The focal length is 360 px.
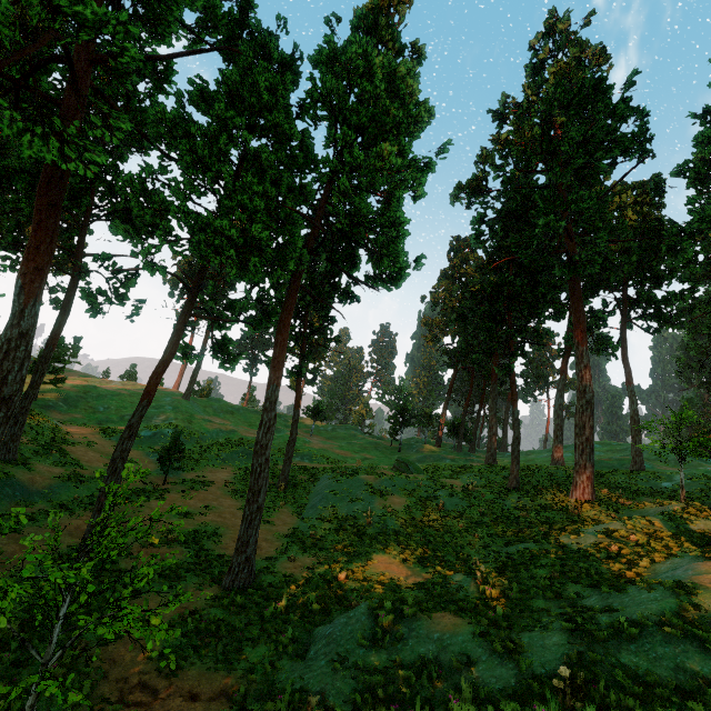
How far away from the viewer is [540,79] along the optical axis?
3406 cm

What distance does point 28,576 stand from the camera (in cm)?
518

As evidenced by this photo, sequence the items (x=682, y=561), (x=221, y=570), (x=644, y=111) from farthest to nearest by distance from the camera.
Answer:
(x=644, y=111), (x=221, y=570), (x=682, y=561)

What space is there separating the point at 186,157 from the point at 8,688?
48.3ft

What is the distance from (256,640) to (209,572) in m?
4.92

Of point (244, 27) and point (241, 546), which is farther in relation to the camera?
point (244, 27)

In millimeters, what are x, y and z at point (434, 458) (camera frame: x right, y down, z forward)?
(9091, 11761, 40688)

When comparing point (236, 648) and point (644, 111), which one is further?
point (644, 111)

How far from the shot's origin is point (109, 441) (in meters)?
29.0

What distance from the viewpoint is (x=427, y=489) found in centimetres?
2586

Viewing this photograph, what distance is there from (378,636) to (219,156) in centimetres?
1759

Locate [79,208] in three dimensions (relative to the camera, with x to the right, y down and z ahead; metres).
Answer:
(-13.47, -7.18, 17.34)

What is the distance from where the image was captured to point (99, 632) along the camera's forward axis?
18.8ft

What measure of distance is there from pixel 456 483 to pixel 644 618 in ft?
63.1

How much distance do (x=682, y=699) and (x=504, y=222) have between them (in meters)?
31.1

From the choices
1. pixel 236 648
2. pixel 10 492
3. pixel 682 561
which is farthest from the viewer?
pixel 10 492

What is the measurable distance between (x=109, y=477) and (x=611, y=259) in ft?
140

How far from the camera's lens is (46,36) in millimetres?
9242

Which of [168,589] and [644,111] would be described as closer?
[168,589]

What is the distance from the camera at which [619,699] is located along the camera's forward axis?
6539mm

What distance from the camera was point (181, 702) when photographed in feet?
27.0

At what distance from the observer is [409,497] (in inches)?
957

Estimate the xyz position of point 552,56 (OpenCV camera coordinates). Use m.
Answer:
(17.56, -26.66, 31.66)
